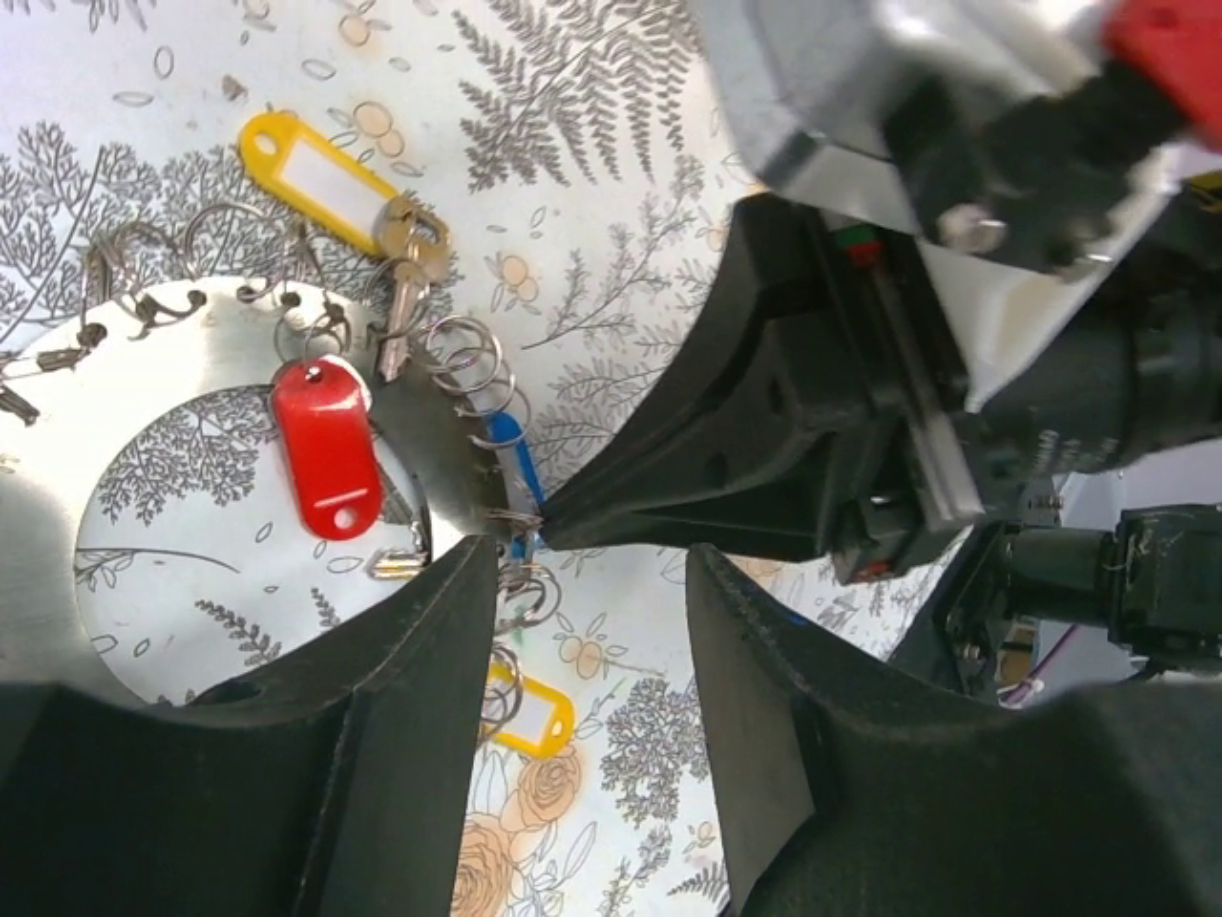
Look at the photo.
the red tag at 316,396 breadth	2.1 centimeters
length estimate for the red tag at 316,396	4.8 centimeters
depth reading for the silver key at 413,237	21.6 centimeters
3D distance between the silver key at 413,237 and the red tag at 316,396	5.7 centimeters
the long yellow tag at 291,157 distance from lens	19.5 centimeters
